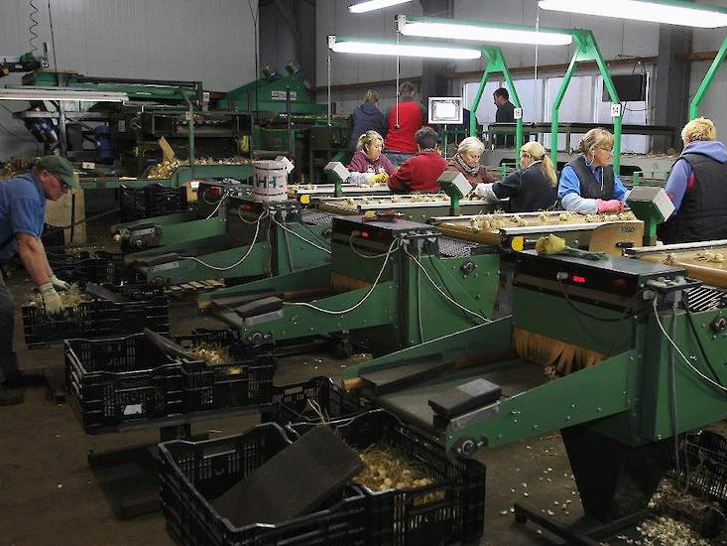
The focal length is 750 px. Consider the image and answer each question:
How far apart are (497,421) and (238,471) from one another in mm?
904

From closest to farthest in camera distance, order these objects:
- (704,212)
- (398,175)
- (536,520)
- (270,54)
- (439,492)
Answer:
(439,492) < (536,520) < (704,212) < (398,175) < (270,54)

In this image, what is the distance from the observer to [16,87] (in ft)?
25.8

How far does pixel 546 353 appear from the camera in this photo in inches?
110

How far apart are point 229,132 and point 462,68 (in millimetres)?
5232

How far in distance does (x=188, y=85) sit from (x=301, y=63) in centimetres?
779

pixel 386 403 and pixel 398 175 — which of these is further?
pixel 398 175

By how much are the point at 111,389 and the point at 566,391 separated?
1.74 metres

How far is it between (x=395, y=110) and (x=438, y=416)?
7.43 metres

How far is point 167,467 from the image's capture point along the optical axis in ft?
7.37

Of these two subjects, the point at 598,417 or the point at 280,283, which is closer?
the point at 598,417

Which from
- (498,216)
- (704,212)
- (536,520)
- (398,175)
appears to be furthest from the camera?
(398,175)

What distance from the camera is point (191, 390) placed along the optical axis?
312cm

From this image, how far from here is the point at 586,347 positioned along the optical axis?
262cm

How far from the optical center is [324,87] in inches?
685

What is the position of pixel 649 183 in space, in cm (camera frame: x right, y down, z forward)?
(257, -81, 667)

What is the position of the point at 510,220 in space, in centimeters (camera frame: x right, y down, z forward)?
(87, -31, 443)

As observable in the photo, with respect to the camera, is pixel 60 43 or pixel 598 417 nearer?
pixel 598 417

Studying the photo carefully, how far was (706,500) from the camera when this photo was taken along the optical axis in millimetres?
2896

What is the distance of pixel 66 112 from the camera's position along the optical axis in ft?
30.6

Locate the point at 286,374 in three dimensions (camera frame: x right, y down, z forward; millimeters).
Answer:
(-488, 645, 4821)

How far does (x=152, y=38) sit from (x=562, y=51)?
6.88 metres

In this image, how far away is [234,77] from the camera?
557 inches
